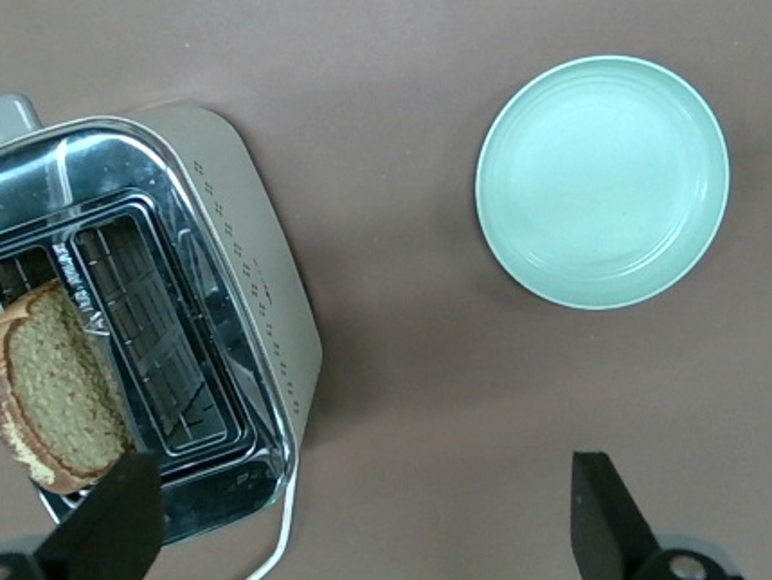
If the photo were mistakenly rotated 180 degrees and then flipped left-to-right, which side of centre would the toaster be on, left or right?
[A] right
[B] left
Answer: [B]
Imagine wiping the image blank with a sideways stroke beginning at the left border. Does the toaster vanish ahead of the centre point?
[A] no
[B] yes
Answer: [B]
